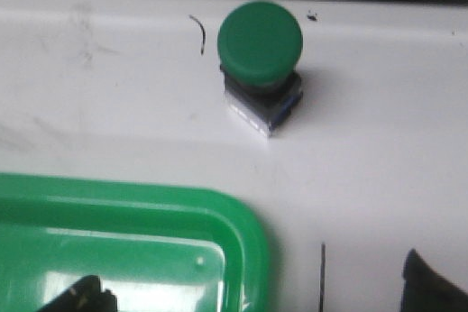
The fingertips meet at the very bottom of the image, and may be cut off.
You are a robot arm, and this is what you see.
Pointing the fingers straight at the green button calls for a shift of 0.2 cm to the right and 6.3 cm up.
The side of the gripper that the green tray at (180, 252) is on is the left.
Along the gripper's pointing direction, the green tray lies ahead of the fingertips by 12.4 cm.
